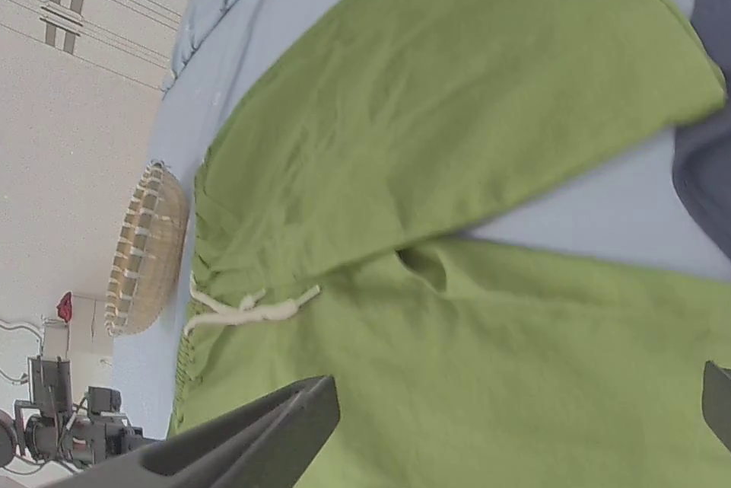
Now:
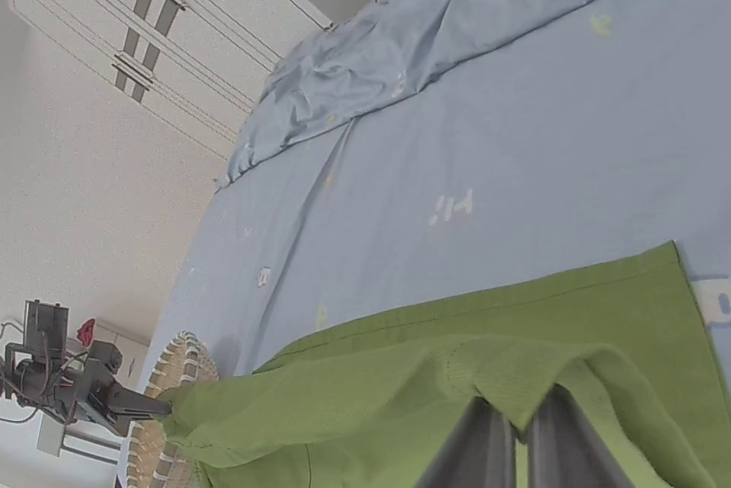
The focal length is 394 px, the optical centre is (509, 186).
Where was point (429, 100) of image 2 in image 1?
out of view
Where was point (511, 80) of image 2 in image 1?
out of view
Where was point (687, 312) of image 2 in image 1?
out of view
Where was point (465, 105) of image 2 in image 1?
out of view
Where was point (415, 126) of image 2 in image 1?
out of view
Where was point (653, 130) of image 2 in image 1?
out of view
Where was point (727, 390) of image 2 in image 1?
out of view
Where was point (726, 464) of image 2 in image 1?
out of view
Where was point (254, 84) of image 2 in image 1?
out of view
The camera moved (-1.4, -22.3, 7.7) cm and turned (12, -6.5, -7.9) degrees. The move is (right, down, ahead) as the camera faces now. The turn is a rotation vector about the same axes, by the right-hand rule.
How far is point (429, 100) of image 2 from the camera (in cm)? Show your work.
In image 1: out of view, so can't triangulate
Estimated depth: about 50.5 cm
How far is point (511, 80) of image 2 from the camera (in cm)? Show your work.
In image 1: out of view, so can't triangulate
Estimated depth: about 41.5 cm
